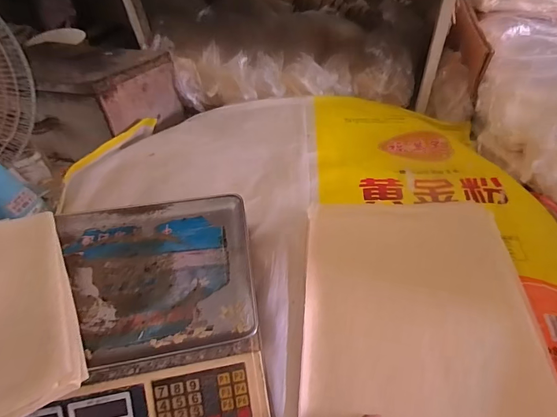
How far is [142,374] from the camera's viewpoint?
1.377 ft

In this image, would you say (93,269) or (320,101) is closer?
(93,269)

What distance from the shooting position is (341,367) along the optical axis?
0.46 meters

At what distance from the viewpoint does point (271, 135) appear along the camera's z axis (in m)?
0.79

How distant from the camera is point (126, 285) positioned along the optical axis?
0.47m

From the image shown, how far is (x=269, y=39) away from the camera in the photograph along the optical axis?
3.099 feet

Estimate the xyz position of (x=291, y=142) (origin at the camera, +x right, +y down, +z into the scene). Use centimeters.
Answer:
(3.3, -14.0, 76.7)

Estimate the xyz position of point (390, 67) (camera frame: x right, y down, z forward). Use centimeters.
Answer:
(28.8, -35.6, 87.7)

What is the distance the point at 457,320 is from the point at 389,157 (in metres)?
0.38

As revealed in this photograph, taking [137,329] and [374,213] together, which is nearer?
[137,329]

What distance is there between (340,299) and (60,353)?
337mm

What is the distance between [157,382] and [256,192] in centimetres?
34.7

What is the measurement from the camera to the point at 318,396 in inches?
17.10

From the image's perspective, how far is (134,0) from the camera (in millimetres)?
925

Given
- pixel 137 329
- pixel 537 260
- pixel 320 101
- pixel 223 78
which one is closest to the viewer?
pixel 137 329

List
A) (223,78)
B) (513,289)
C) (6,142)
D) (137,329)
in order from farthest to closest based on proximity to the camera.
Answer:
(223,78), (6,142), (513,289), (137,329)

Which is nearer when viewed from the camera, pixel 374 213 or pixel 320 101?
pixel 374 213

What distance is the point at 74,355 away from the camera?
375 mm

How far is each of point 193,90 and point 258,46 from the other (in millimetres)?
204

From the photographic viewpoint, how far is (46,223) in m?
0.49

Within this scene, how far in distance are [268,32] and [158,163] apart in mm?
483

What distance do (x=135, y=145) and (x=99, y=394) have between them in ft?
1.83

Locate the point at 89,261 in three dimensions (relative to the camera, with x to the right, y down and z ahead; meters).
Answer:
(-0.246, 0.072, 0.499)
